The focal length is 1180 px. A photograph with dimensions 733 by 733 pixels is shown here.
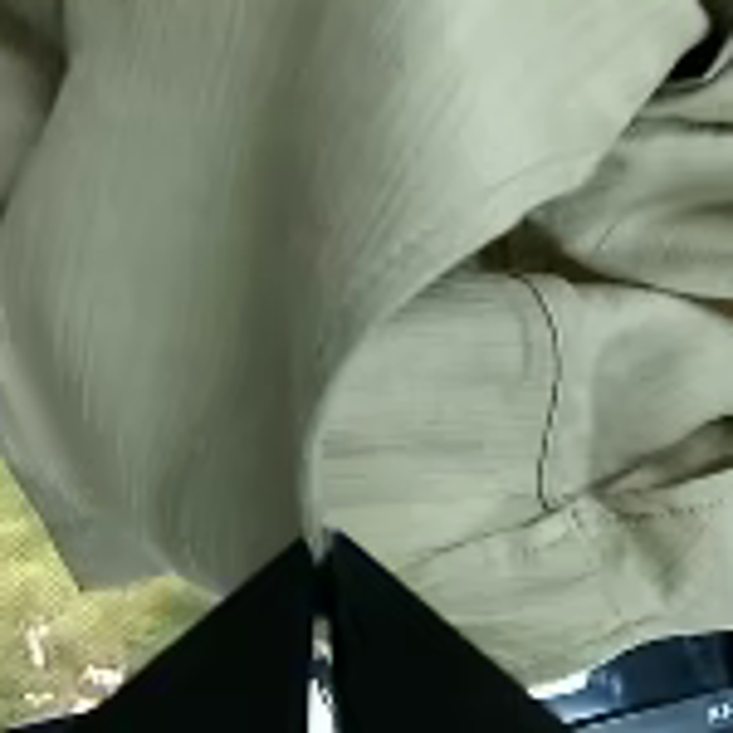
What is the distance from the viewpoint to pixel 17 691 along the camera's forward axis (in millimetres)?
282

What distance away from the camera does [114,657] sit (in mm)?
290

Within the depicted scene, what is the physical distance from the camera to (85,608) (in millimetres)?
281

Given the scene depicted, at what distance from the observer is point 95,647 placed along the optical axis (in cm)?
28.8

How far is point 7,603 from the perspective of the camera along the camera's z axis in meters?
0.276
